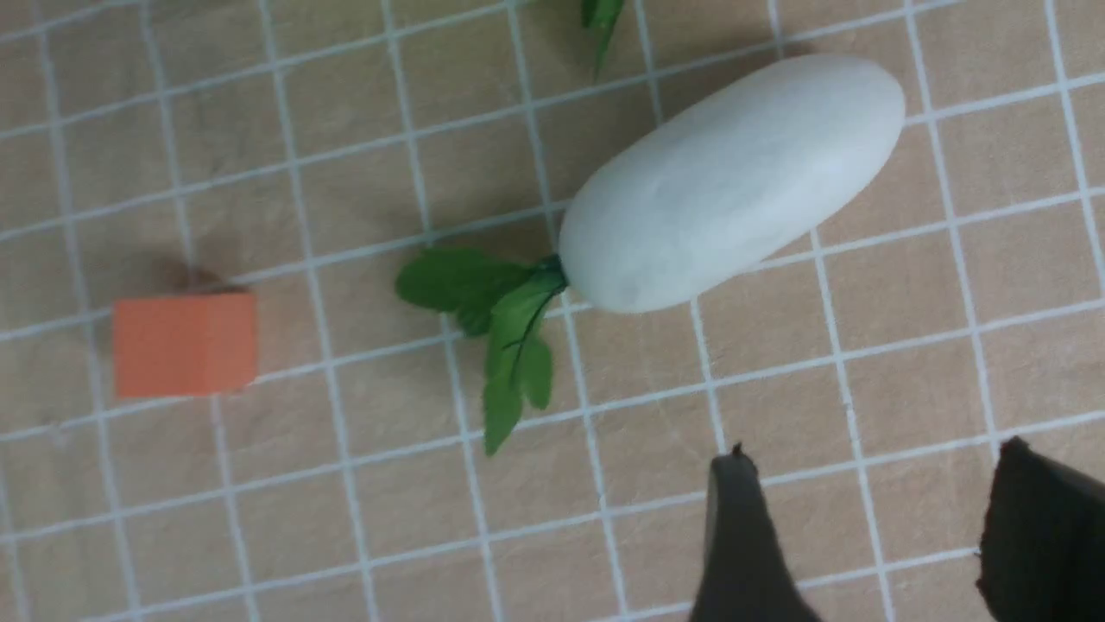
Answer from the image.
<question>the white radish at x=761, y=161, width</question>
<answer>I'd say 55 millimetres.</answer>
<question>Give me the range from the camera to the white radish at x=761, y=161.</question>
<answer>Approximately 247 millimetres.</answer>
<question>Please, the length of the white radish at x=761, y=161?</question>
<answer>I'd guess 129 millimetres.</answer>
